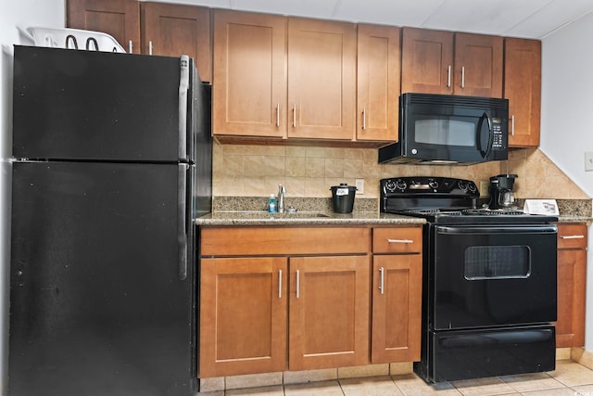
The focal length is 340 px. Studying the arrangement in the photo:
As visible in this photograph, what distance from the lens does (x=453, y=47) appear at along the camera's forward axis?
7.06ft

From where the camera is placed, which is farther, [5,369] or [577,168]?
[577,168]

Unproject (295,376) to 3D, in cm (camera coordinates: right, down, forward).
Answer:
(-1, 95, 180)

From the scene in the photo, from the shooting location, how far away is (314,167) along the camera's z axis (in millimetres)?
2342

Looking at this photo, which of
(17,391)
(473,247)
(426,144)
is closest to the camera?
(17,391)

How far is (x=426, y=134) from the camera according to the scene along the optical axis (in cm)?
209

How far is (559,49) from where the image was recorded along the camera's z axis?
216cm

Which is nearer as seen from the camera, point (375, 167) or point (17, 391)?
point (17, 391)

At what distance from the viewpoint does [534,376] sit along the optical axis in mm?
1857

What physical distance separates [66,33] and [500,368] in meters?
2.68

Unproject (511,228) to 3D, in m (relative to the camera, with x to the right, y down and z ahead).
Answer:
(1.14, 0.16, 1.79)

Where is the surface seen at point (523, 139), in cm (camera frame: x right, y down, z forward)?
(151, -39, 226)

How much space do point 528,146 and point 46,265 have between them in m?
2.81

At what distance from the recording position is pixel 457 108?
6.89 ft

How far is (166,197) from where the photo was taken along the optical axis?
1456 mm

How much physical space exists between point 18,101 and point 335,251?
59.6 inches

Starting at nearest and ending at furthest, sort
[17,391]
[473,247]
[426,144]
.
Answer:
[17,391] → [473,247] → [426,144]

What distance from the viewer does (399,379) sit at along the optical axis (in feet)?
5.99

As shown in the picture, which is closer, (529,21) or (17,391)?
(17,391)

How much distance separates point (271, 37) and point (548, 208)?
2042 mm

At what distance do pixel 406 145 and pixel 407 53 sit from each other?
22.3 inches

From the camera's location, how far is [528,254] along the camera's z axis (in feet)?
5.95

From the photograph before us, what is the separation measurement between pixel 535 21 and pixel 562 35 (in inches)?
9.5
